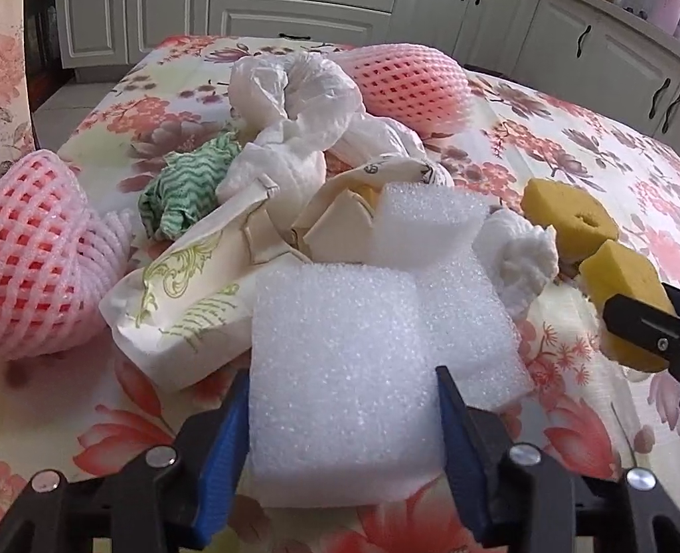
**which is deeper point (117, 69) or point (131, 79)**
point (117, 69)

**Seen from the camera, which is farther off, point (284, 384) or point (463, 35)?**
point (463, 35)

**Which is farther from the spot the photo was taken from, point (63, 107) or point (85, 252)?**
point (63, 107)

